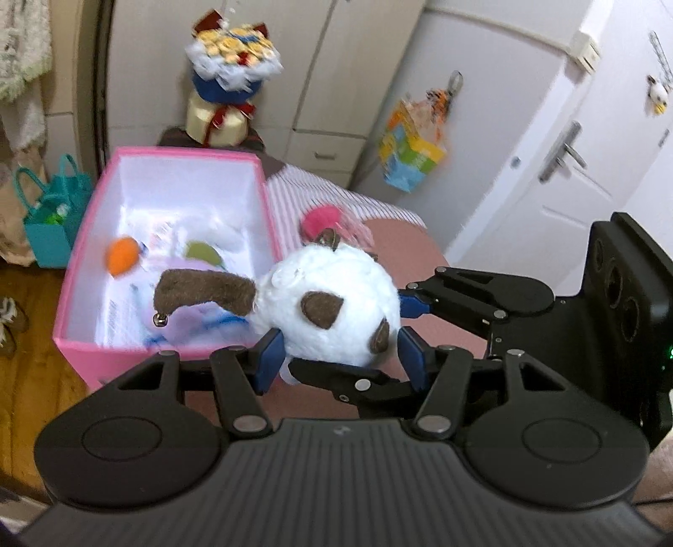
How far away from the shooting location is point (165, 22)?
0.62 metres

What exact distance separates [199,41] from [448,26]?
0.84 metres

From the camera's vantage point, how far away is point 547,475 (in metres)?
0.04

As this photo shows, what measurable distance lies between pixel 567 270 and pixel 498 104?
1.08 m

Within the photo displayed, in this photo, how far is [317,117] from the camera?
3.726ft

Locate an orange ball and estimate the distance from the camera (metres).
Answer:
[122, 255], 0.311 metres

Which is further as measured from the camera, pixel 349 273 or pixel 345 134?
pixel 345 134

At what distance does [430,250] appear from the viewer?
1.972 ft

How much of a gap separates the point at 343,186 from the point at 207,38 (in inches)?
38.53

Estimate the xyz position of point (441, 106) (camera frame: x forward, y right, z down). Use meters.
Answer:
(0.859, 0.315, -0.477)

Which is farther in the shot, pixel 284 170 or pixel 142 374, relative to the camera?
pixel 284 170

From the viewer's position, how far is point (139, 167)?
0.35 metres

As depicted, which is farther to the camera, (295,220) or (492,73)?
(492,73)

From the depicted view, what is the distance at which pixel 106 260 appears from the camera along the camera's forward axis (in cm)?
30.6

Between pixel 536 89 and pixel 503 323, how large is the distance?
0.76 metres

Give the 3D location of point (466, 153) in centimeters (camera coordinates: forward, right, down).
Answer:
(84.2, 37.5, -31.4)

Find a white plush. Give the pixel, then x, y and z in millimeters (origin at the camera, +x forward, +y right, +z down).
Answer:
(332, 303), at (145, -3, 20)

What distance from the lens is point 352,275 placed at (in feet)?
0.51

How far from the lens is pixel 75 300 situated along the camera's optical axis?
19.9 centimetres

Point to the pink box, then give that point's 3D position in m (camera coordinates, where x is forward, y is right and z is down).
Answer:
(76, 269), at (0.205, -0.234, 0.009)
